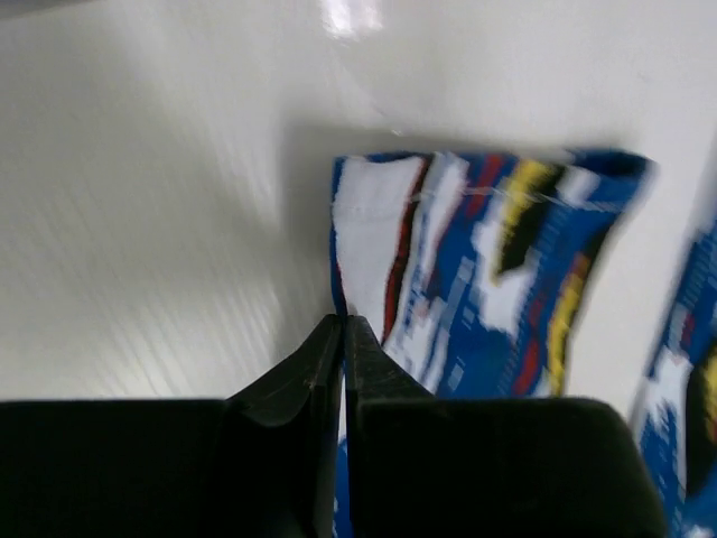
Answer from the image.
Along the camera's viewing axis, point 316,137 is 14.7 centimeters out.
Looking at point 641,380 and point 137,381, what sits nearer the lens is point 137,381.
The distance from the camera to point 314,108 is 14.2 centimeters.
